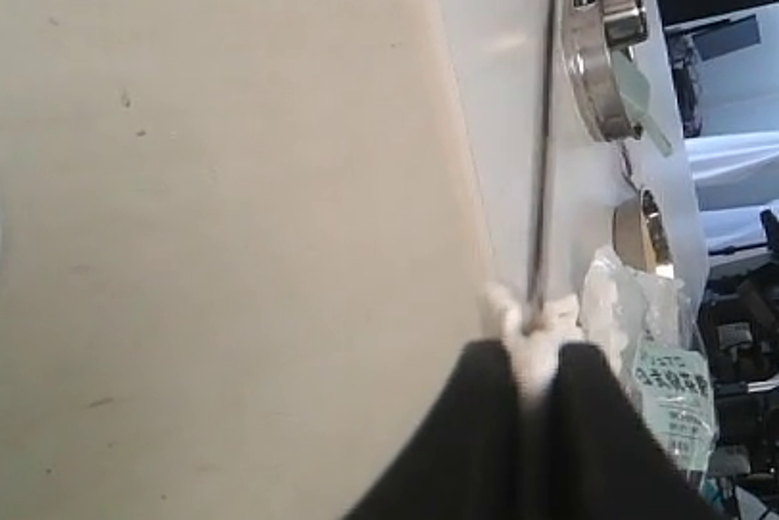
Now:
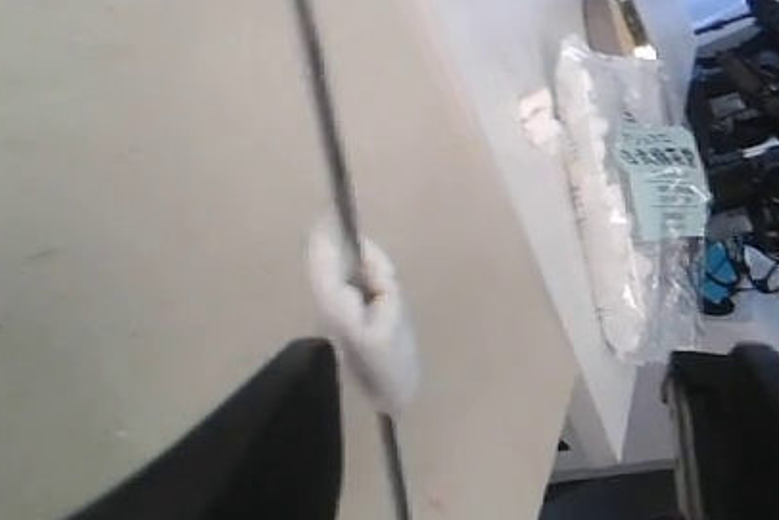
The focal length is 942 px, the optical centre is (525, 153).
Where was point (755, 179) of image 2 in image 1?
[759, 417]
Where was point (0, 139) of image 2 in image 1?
[96, 281]
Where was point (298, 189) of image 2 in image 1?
[338, 365]
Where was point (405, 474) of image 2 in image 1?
out of view
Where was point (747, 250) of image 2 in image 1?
[739, 492]
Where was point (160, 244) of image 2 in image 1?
[209, 405]
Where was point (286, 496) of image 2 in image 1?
on the gripper
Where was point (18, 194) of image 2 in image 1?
[99, 337]
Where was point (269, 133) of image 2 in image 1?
[323, 305]
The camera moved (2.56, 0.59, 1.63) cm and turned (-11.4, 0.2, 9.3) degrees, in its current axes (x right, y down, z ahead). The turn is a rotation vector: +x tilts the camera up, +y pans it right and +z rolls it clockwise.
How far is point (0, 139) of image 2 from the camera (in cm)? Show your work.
Match in image 1: (96, 281)
Lens distortion: small
Without the rotation = (96, 281) rotated by (11.4, -0.2, -9.3) degrees = (109, 161)
Disparity in x = 109 - 0 = 109 px
Pixels from centre = 109 - 525 = -416 px
Depth = (focal length * move right - pixels from centre * move ahead) / disparity = (942 * 2.56 - (-416) * 1.63) / 109 = (2411.52 - (-678.08)) / 109 = 3089.6 / 109 = 28.3 cm
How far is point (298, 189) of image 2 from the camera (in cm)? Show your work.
Match in image 1: (338, 365)
Lens distortion: small
Without the rotation = (338, 365) rotated by (11.4, -0.2, -9.3) degrees = (360, 202)
Disparity in x = 360 - 298 = 62 px
Pixels from centre = 360 - 525 = -165 px
Depth = (focal length * move right - pixels from centre * move ahead) / disparity = (942 * 2.56 - (-165) * 1.63) / 62 = (2411.52 - (-268.95)) / 62 = 2680.47 / 62 = 43.2 cm
